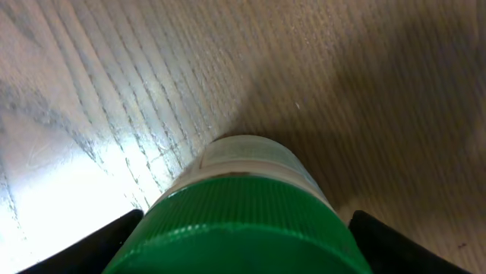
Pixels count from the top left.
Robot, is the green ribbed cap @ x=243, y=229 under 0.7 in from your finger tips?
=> No.
